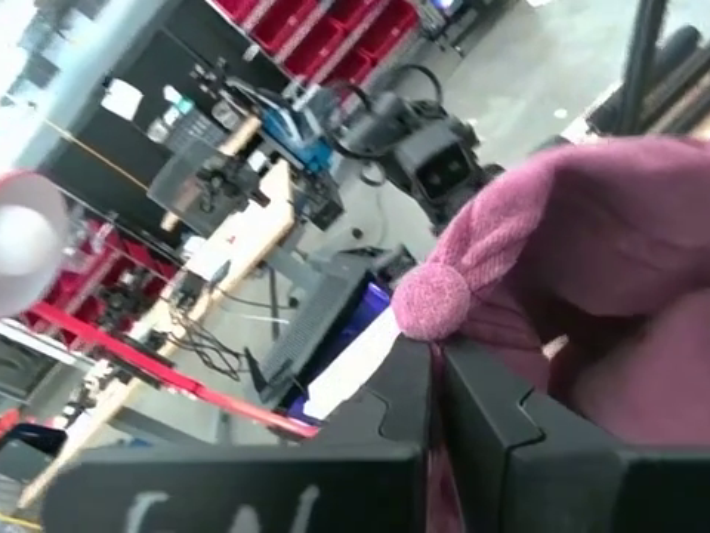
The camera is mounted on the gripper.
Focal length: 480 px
Question: How far from the camera would you say the spot at 256,25 is?
Answer: about 353 cm

Question: Work out how far the spot at 573,40 is from the camera's viewpoint.
Answer: about 253 cm

Question: Give me the direct distance from the spot at 482,154 to the spot at 573,40.
Answer: about 81 cm

Question: Tell me the distance from the camera to the spot at 379,39.
Answer: about 369 cm

Question: Estimate the distance from the camera to the spot at 482,154.
Answer: about 253 cm

